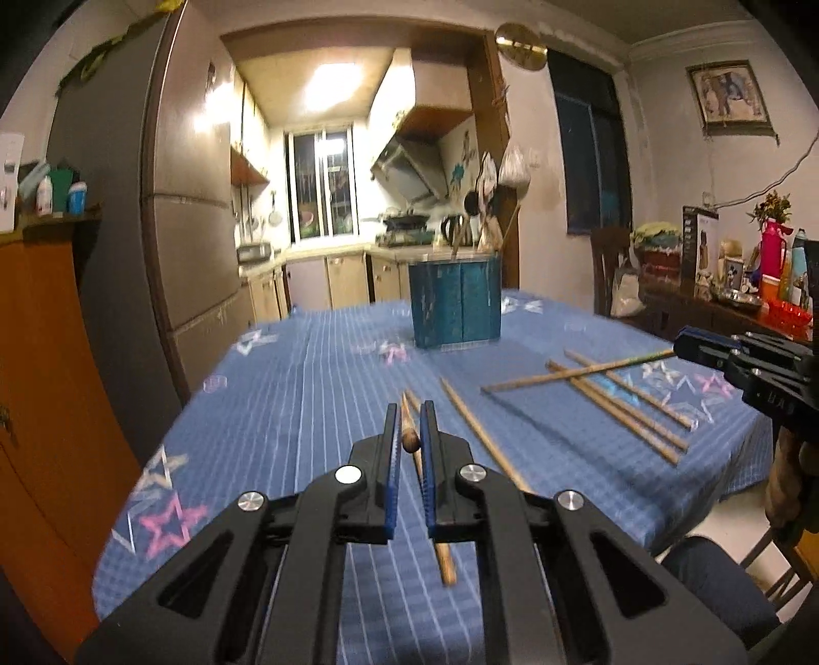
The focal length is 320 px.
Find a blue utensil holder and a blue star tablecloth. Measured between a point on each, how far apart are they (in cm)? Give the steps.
Blue utensil holder: pixel (456, 302), depth ≈ 47.3 cm
Blue star tablecloth: pixel (287, 399), depth ≈ 37.2 cm
Difference across the image ≈ 26.1 cm
Depth difference = 47.3 - 37.2 = 10.1 cm
Distance = sqrt(difference across the image^2 + depth difference^2) = sqrt(26.1^2 + 10.1^2) = 28.0 cm
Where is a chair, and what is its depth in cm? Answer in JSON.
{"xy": [609, 266], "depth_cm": 164.6}
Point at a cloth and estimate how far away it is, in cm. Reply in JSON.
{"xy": [588, 439], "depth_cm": 24.7}
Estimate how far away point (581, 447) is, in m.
0.240
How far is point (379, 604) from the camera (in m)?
0.129
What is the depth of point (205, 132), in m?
0.691
